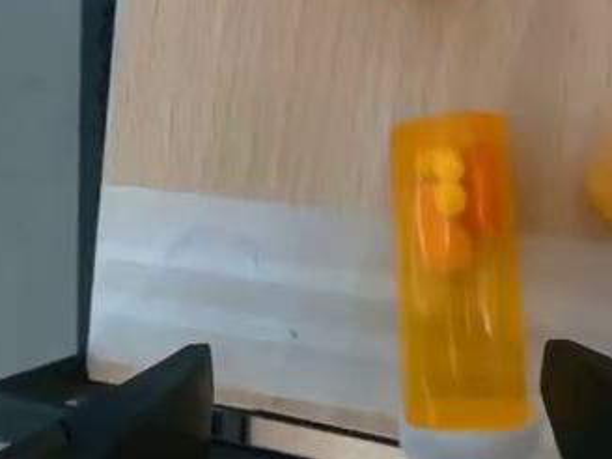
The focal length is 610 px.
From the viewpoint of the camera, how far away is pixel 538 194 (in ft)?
0.403

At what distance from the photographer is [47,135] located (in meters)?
1.353

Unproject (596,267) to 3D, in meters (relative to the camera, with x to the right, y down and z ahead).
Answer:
(0.058, 0.008, 0.119)

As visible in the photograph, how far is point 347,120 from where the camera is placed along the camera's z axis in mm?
134

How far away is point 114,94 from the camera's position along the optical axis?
153mm

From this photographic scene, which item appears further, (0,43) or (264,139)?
(0,43)

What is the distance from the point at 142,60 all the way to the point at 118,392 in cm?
9.2

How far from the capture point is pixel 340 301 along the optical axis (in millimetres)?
136

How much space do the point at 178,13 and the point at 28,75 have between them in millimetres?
1380

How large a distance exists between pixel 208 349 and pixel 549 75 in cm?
8.5

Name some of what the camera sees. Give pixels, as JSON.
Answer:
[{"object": "small orange bottle", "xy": [465, 278]}]

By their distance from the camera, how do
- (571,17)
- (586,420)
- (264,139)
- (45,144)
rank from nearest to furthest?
(586,420), (571,17), (264,139), (45,144)

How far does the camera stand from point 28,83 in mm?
1365

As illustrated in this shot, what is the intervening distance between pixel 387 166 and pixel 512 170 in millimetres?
26

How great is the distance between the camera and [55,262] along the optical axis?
4.451ft

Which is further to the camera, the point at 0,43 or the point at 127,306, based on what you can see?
the point at 0,43

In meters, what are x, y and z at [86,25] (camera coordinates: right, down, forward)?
(-0.229, -0.213, 0.648)

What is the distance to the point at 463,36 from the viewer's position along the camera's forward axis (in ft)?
0.415
